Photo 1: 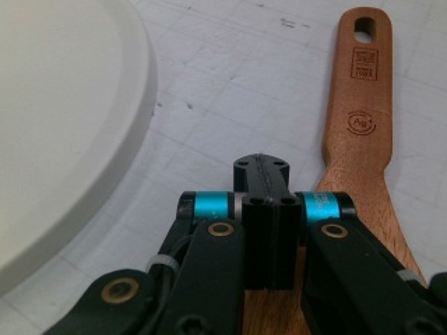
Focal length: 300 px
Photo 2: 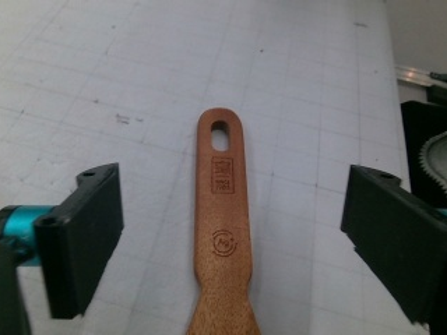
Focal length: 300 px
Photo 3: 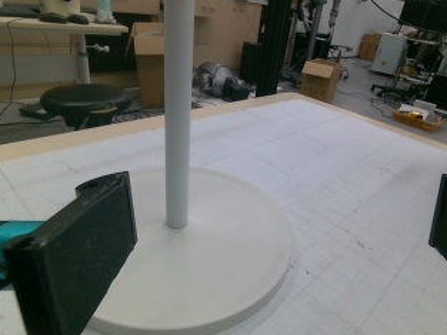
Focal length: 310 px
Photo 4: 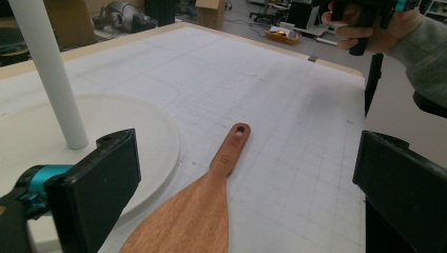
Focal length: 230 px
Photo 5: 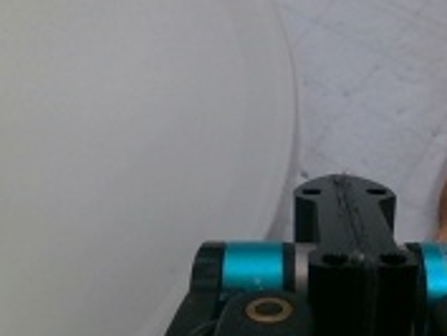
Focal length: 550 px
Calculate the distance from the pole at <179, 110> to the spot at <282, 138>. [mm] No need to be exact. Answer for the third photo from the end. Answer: 309 mm
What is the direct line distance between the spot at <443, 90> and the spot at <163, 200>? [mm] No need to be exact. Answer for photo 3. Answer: 3752 mm
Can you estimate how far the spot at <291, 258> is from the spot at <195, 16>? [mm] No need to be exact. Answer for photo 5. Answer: 94 mm
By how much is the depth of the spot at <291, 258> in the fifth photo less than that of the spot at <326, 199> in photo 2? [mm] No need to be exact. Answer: 83 mm
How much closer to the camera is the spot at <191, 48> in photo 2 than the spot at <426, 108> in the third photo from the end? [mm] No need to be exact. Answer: 2679 mm
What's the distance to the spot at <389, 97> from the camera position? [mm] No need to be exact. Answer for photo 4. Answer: 2019 mm
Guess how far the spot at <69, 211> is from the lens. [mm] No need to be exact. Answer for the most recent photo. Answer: 123 mm
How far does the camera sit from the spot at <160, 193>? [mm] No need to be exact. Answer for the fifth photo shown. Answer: 123 mm
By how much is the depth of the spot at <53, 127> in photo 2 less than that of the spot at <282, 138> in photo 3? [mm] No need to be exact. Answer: 347 mm
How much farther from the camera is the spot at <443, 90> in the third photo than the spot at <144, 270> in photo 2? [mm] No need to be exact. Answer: 2944 mm
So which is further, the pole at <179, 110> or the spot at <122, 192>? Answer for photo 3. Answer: the pole at <179, 110>
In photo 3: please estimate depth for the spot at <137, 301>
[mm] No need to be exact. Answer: 210 mm
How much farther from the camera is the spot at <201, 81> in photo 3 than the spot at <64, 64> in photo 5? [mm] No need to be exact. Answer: 2494 mm
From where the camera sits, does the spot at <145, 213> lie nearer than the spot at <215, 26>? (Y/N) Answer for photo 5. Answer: Y
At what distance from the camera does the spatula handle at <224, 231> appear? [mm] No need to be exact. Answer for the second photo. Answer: 137 mm
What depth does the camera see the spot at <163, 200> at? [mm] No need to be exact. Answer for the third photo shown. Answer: 311 mm
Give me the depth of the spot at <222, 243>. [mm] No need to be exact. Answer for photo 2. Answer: 134 mm
